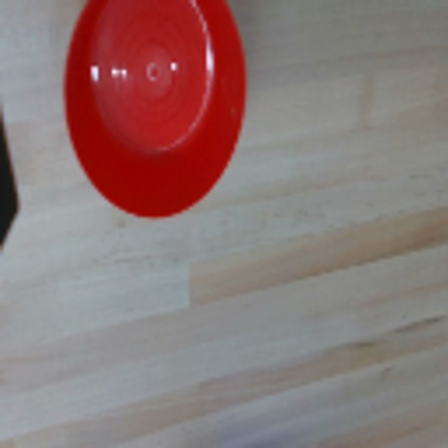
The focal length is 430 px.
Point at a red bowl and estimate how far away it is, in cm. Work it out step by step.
Position in the image: (155, 106)
Opposite edges: (68, 108), (243, 108)
Size in the image = 243 − 68 = 175 px
Physical size ≈ 11.9 cm
Depth = focal length × physical size / size in the image = 430 × 11.9 / 175 = 29.2 cm
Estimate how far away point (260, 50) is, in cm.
32.8
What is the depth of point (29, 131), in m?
0.306
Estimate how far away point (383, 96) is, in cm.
36.9
